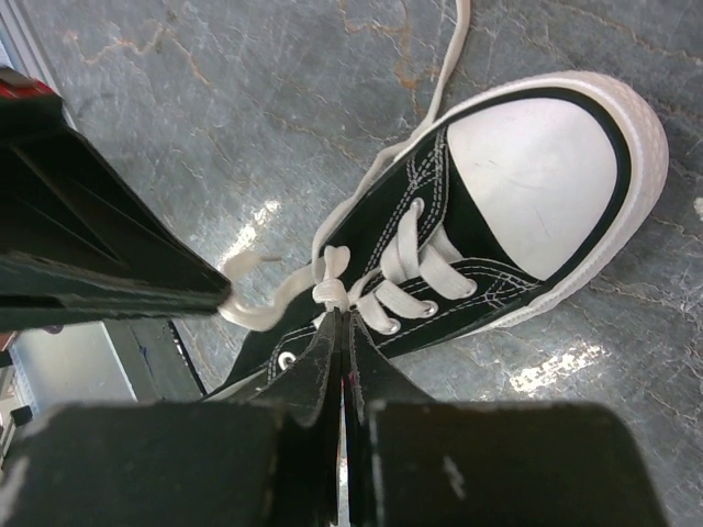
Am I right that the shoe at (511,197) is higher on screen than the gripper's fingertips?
Yes

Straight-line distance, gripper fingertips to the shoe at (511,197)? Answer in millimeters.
About 72 mm

